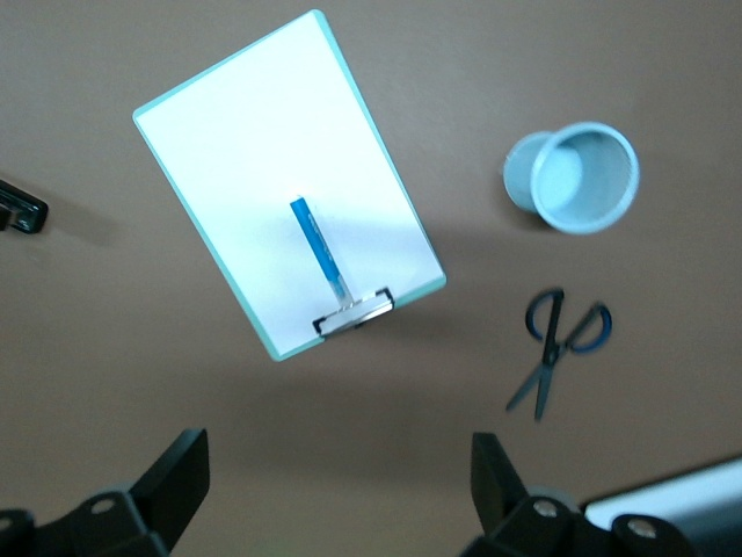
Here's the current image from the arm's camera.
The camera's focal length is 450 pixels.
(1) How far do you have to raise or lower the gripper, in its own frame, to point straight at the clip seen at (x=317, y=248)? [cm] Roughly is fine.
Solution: 6 centimetres up
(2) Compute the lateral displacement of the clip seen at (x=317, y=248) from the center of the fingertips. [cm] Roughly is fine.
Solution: 5 centimetres to the left
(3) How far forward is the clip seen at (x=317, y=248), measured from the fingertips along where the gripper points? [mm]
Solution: About 323 millimetres
